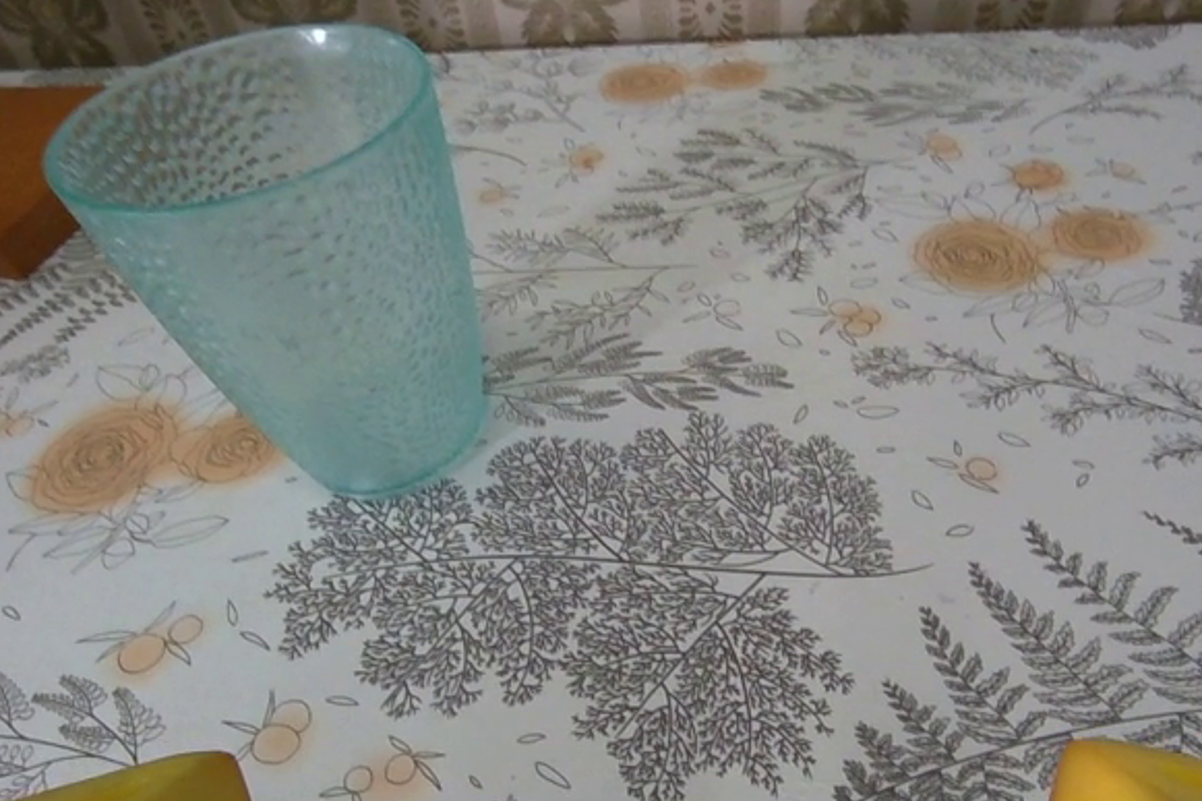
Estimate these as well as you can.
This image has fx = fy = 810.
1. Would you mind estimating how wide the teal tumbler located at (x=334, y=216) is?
2.7 inches
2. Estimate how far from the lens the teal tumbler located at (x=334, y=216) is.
5.8 inches
